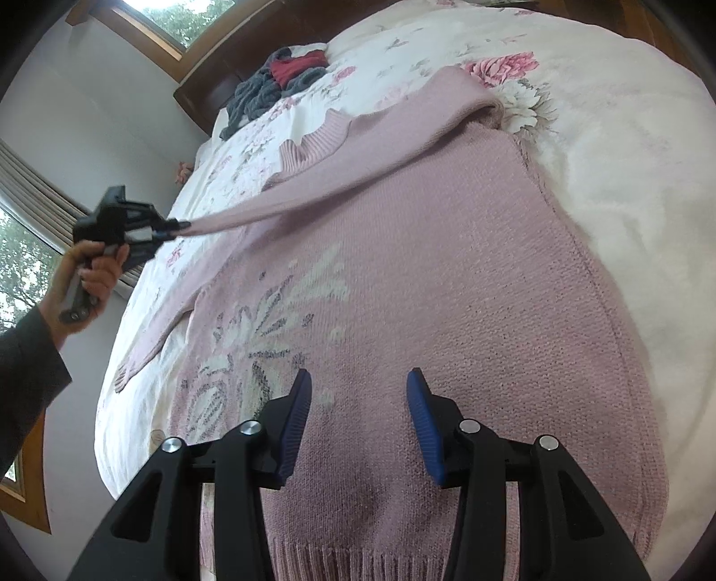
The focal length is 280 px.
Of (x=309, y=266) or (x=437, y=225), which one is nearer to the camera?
(x=437, y=225)

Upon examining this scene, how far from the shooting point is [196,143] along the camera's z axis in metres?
1.533

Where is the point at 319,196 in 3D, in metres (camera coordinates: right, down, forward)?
(-0.044, -0.121, 0.288)

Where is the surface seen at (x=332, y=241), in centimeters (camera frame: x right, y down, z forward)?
(-2.3, -5.6, 24.2)

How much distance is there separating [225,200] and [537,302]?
66.1 centimetres

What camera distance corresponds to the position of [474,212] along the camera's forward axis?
0.158 meters

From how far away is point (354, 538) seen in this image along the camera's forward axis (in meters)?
0.118

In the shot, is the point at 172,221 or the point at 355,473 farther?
the point at 172,221

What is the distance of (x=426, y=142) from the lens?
217 mm

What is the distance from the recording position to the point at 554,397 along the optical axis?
95 millimetres

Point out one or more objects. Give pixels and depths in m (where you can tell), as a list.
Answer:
- wooden headboard (201,94): 1.194 m
- dark sleeve (40,340)
- pink knit sweater (425,277): 0.163 m
- floral bedspread (604,134)

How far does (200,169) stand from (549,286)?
141.1 cm

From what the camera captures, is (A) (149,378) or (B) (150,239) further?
(A) (149,378)

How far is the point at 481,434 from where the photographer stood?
0.069m

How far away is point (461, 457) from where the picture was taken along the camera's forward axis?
2.57 inches

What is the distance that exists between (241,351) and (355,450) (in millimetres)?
161

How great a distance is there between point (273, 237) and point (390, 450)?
0.283m

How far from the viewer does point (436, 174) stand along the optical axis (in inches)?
7.68
